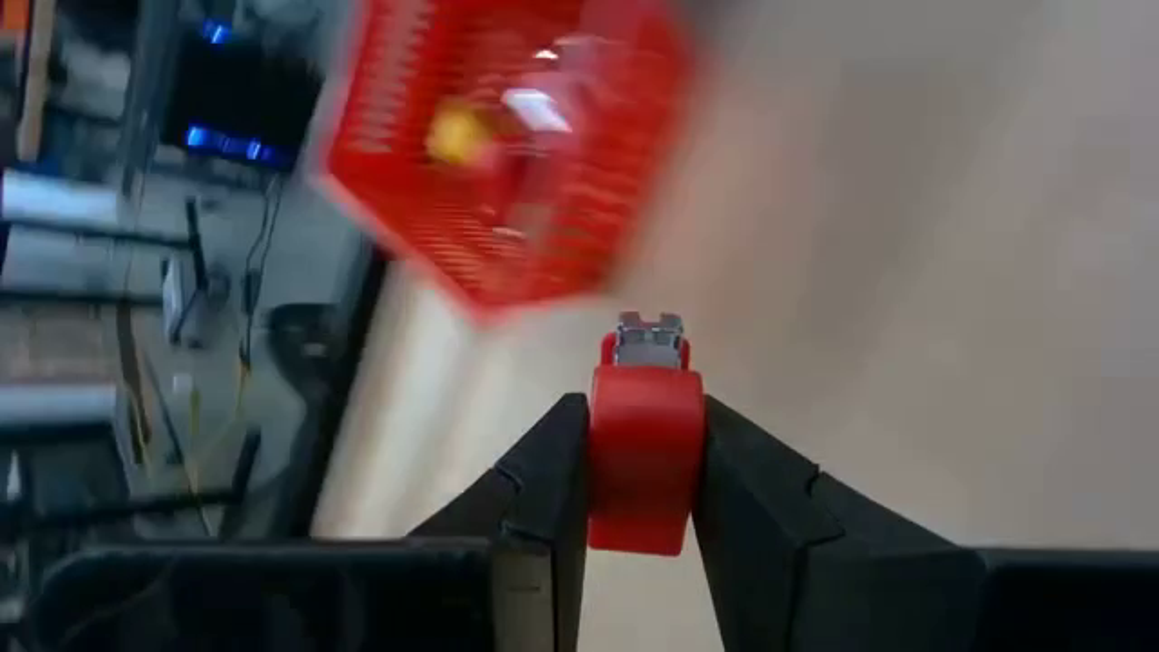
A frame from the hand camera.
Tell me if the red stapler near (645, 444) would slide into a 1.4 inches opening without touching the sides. Yes.
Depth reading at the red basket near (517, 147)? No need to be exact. 10 inches.
